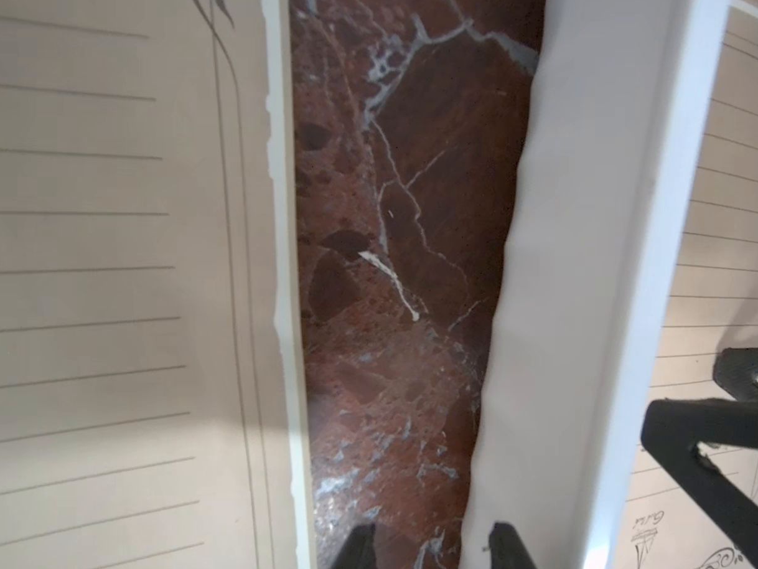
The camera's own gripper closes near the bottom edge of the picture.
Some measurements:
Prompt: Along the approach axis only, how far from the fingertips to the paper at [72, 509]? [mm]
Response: 9

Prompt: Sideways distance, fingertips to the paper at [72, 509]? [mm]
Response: left 89

